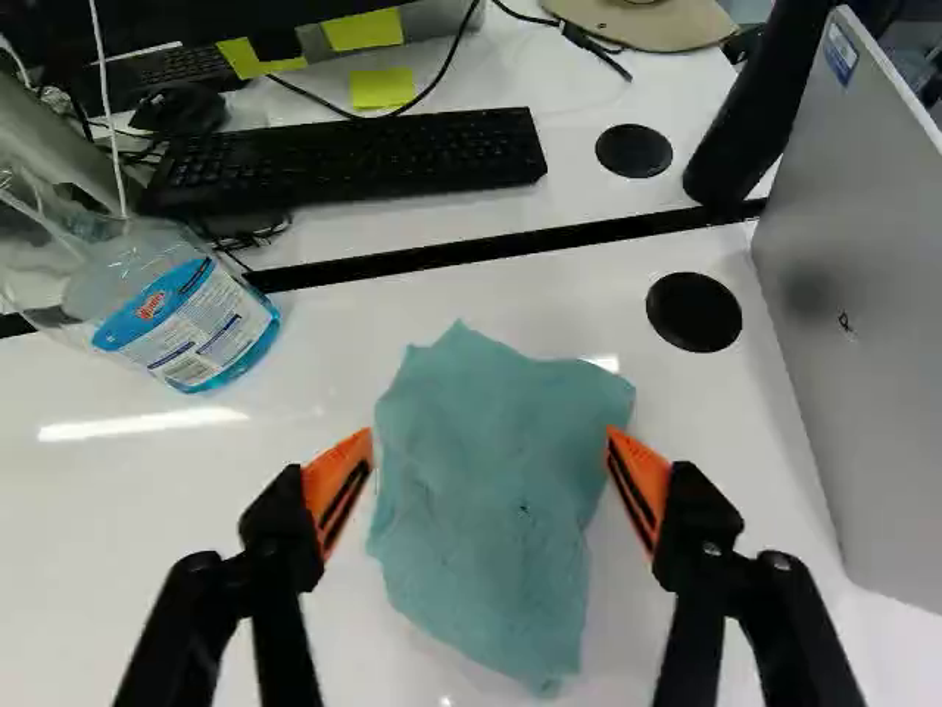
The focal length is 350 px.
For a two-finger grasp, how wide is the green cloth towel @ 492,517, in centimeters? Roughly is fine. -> 16
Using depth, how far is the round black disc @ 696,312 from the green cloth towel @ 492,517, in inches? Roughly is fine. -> 11
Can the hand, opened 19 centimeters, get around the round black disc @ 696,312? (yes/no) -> yes
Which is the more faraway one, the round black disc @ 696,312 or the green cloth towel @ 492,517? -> round black disc
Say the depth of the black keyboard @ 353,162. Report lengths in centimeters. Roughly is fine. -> 39
